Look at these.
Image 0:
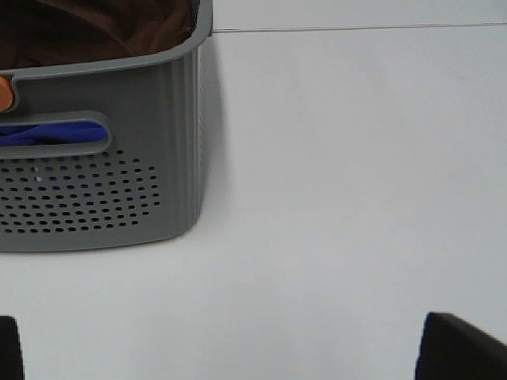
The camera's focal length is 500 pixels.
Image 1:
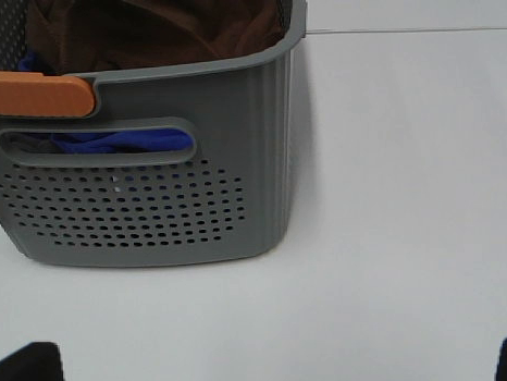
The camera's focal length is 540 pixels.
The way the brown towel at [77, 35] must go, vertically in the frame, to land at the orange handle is down.
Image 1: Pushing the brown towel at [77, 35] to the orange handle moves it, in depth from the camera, closer
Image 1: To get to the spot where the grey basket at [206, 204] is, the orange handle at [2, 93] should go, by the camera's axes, 100 mm to the right, 56 mm down and 88 mm forward.
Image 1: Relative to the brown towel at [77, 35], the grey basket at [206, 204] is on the right in the image.
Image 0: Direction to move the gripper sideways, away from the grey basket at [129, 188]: right.
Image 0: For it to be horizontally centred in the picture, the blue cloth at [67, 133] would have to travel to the right.
